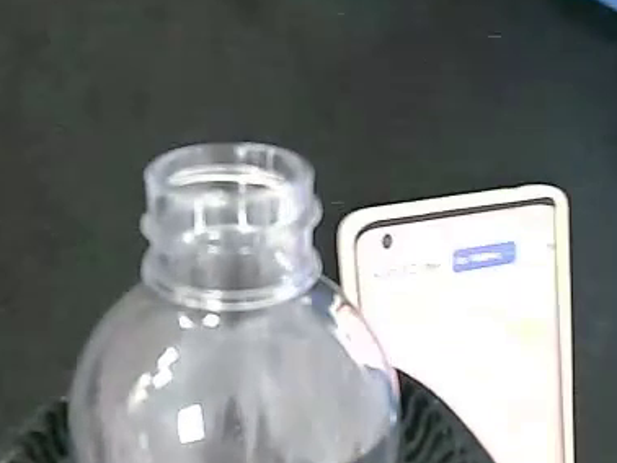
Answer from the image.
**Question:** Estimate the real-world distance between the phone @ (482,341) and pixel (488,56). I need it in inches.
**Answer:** 3.6 in

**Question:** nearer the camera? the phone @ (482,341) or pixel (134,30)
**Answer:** pixel (134,30)

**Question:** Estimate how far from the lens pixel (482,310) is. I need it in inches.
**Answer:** 9.5 in

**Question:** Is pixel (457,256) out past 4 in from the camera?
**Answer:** yep

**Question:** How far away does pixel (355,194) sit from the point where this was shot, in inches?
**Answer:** 9.0 in

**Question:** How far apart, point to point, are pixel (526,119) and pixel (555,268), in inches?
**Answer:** 1.9 in

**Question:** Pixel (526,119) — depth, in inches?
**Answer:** 9.5 in

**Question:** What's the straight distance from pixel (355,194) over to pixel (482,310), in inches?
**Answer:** 2.3 in

